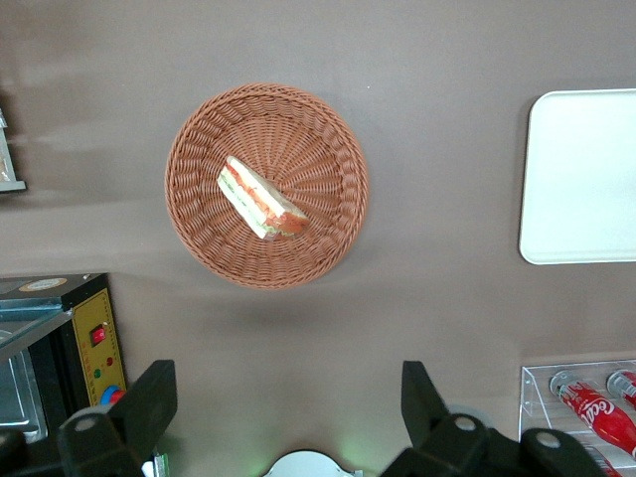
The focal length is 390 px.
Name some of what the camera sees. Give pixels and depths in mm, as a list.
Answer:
- sandwich (260, 198): 508 mm

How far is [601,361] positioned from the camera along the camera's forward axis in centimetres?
66.7

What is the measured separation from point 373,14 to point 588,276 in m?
0.539

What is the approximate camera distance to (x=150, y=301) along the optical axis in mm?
648

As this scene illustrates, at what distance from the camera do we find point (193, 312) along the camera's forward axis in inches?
25.68

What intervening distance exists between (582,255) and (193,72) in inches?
26.55

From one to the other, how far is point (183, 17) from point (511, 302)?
2.221 feet

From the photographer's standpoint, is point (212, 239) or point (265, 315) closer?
point (212, 239)

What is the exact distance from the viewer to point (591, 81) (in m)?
0.567

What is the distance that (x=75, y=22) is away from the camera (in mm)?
555

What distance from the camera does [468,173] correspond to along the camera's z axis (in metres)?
0.598

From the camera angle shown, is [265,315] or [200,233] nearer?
[200,233]

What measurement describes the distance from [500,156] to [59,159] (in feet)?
2.249

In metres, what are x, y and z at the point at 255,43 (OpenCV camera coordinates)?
(-0.094, -0.292, 0.559)

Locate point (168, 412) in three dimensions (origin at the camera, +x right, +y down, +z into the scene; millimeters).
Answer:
(-57, 63, 142)

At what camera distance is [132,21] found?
55.4 cm

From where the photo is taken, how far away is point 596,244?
618mm

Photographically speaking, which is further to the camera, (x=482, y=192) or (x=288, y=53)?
(x=482, y=192)
